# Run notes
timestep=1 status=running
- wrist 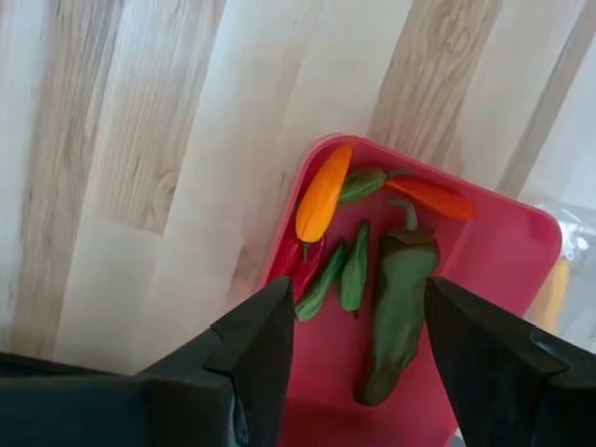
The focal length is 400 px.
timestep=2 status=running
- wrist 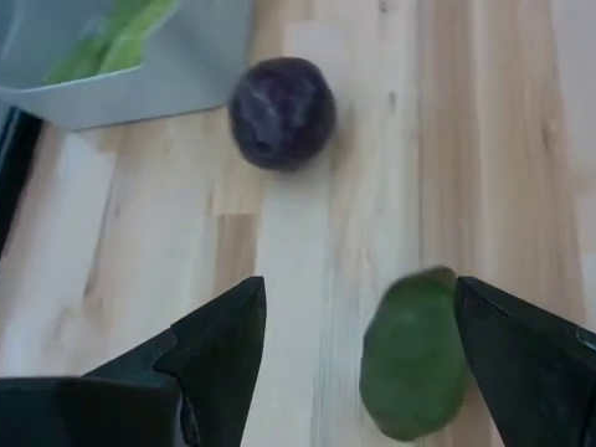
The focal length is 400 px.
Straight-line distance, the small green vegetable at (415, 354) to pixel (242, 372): 0.099 meters.
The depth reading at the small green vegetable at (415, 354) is 0.162 meters.
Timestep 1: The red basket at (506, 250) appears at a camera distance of 0.205 meters.
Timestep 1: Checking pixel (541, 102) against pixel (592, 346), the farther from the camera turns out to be pixel (592, 346).
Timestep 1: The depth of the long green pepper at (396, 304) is 0.216 meters.
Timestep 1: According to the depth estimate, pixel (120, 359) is 0.254 meters from the camera.
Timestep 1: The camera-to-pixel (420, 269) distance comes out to 0.209 meters.
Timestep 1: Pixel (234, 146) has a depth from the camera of 0.219 meters.
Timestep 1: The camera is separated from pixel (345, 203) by 0.228 meters.
